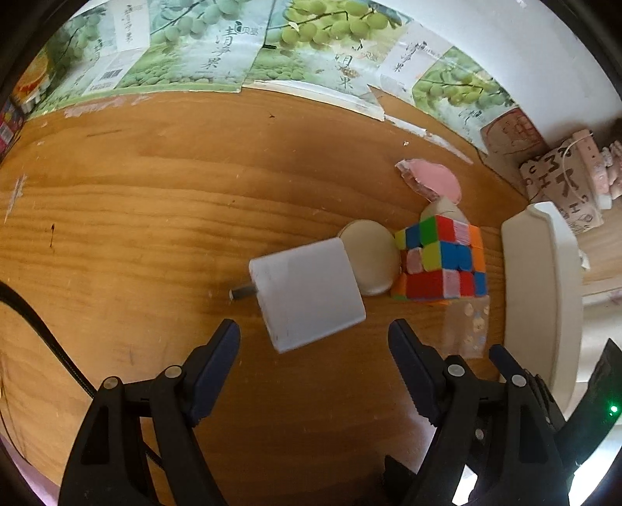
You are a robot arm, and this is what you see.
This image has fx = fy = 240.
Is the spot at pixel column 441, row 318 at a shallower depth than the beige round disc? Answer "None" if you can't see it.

Nope.

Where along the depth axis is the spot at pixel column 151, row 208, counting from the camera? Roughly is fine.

About 14 centimetres.

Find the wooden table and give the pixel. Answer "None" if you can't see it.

column 136, row 233

